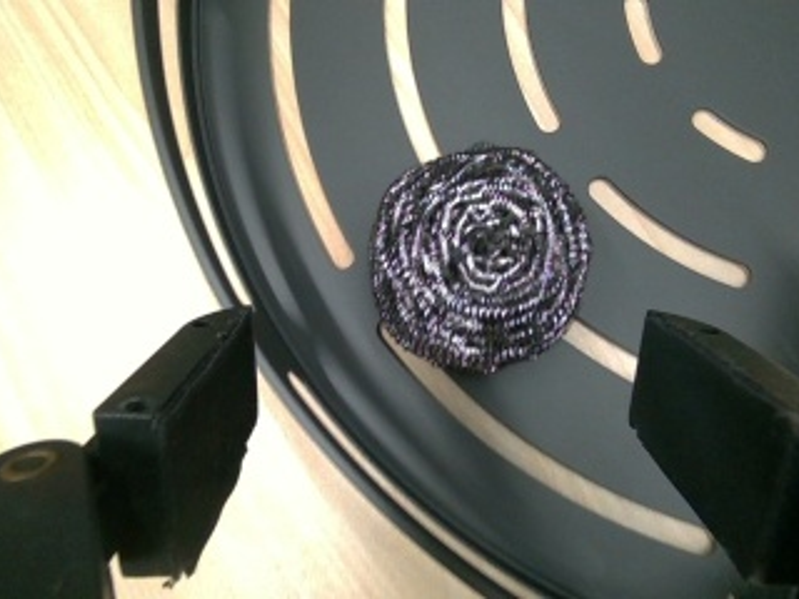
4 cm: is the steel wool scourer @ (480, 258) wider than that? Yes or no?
yes
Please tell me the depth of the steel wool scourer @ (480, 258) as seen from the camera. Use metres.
0.134 m
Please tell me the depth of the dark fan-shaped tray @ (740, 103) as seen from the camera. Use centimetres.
17.4 cm
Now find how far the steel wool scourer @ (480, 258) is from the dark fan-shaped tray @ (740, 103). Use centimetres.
11.3 cm
